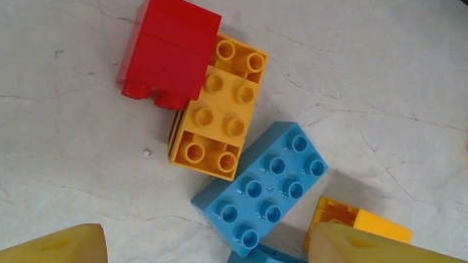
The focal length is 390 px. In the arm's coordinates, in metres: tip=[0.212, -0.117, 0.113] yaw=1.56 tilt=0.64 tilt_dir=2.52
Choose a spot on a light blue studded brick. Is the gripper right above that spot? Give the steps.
Light blue studded brick: pixel (264, 186)
Spot straight below the gripper: (125, 185)
Offset right in the picture ≈ 0.062 m
Offset up in the picture ≈ -0.001 m
Picture right, in the arm's axes = (cos(yaw), sin(yaw)) = (cos(1.56), sin(1.56)) = (0.011, 1.000)
Picture up, in the arm's axes = (-sin(yaw), cos(yaw)) = (-1.000, 0.011)
Move = offset right × picture right + offset up × picture up = 0.062 × (0.011, 1.000) + (-0.001) × (-1.000, 0.011) = (0.002, 0.062) m
Goal = tip + move = (0.212, -0.117) + (0.002, 0.062) = (0.214, -0.055) m
Length of the move = √(0.002² + 0.062²) = 0.062 m
Lined up (within 0.02 m)? 0.062 ≥ 0.02, so no
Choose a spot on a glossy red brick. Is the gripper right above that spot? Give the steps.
Glossy red brick: pixel (170, 47)
Spot straight below the gripper: (125, 185)
Offset right in the picture ≈ 0.011 m
Offset up in the picture ≈ 0.060 m
Picture right, in the arm's axes = (cos(yaw), sin(yaw)) = (cos(1.56), sin(1.56)) = (0.011, 1.000)
Picture up, in the arm's axes = (-sin(yaw), cos(yaw)) = (-1.000, 0.011)
Move = offset right × picture right + offset up × picture up = 0.011 × (0.011, 1.000) + 0.060 × (-1.000, 0.011) = (-0.060, 0.012) m
Goal = tip + move = (0.212, -0.117) + (-0.060, 0.012) = (0.152, -0.105) m
Length of the move = √((-0.060)² + 0.012²) = 0.061 m
Lined up (within 0.02 m)? 0.061 ≥ 0.02, so no
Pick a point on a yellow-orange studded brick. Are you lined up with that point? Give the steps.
Yellow-orange studded brick: pixel (218, 107)
Spot straight below the gripper: (125, 185)
Offset right in the picture ≈ 0.038 m
Offset up in the picture ≈ 0.036 m
Picture right, in the arm's axes = (cos(yaw), sin(yaw)) = (cos(1.56), sin(1.56)) = (0.011, 1.000)
Picture up, in the arm's axes = (-sin(yaw), cos(yaw)) = (-1.000, 0.011)
Move = offset right × picture right + offset up × picture up = 0.038 × (0.011, 1.000) + 0.036 × (-1.000, 0.011) = (-0.036, 0.038) m
Goal = tip + move = (0.212, -0.117) + (-0.036, 0.038) = (0.176, -0.079) m
Length of the move = √((-0.036)² + 0.038²) = 0.052 m
Lined up (within 0.02 m)? 0.052 ≥ 0.02, so no
